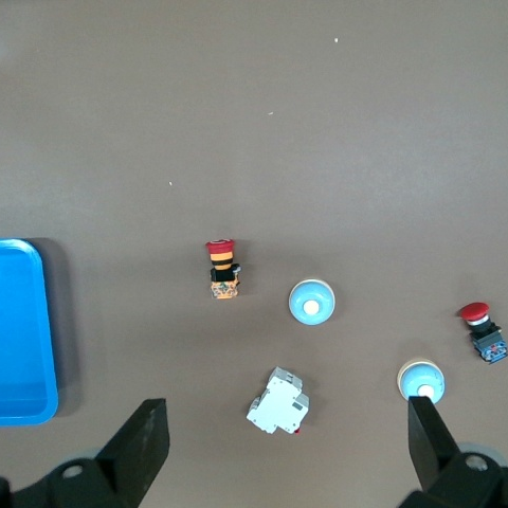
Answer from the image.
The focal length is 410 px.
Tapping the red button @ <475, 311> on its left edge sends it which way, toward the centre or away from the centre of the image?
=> away from the centre
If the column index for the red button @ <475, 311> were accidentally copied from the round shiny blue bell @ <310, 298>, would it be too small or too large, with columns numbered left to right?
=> too small
